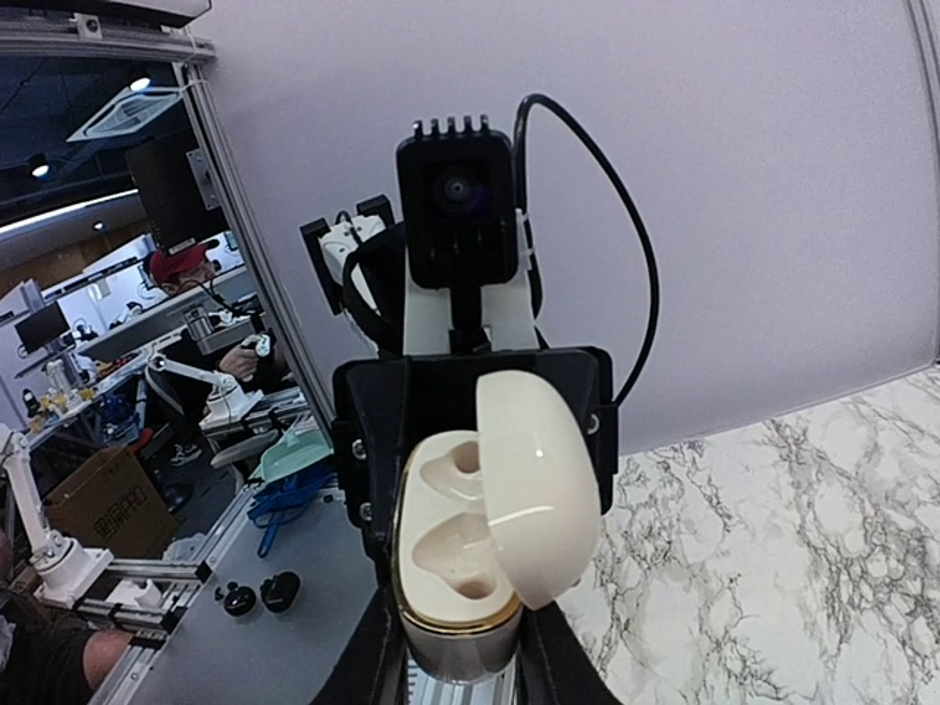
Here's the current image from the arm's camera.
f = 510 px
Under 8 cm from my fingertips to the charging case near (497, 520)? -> yes
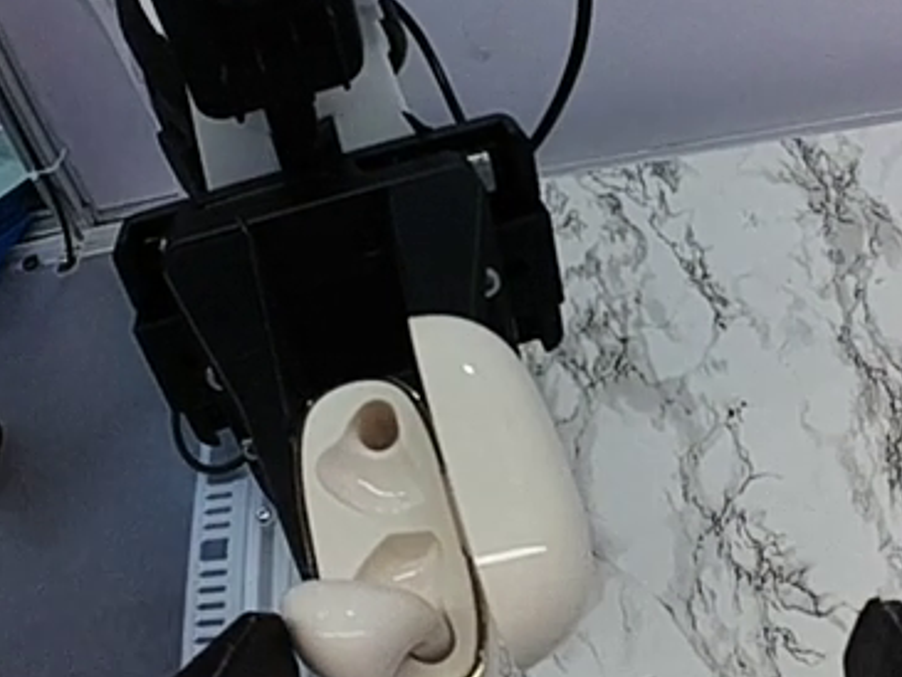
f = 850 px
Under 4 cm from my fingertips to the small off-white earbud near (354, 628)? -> yes
